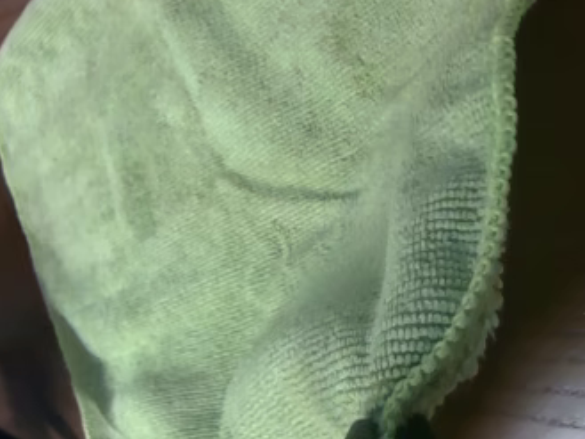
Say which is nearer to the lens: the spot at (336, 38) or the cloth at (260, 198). The spot at (336, 38).
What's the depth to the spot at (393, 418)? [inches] 3.4 inches.
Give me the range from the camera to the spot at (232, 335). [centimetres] 23.6 centimetres.
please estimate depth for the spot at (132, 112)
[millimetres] 266 millimetres.
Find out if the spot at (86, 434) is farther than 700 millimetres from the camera Nope.
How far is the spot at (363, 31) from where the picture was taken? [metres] 0.182 metres.
